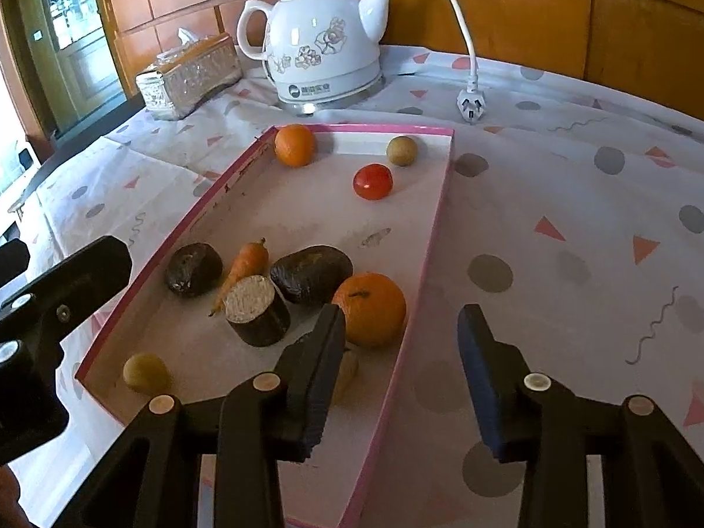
Question: I'd like to know the width of the red tomato. I need it in mm. No need to be exact.
Answer: My estimate is 31 millimetres.

Question: Tell me the distance from the camera to the orange fruit at pixel (371,301). I need it in mm. No need to be exact.
Answer: I'd estimate 173 millimetres.

Question: The yellowish fruit at pixel (146,375) — depth? I need it in mm. No need to be exact.
Answer: It's 158 millimetres away.

Question: Range to the red tomato? I need it in mm. No need to be exact.
Answer: I'd estimate 277 millimetres.

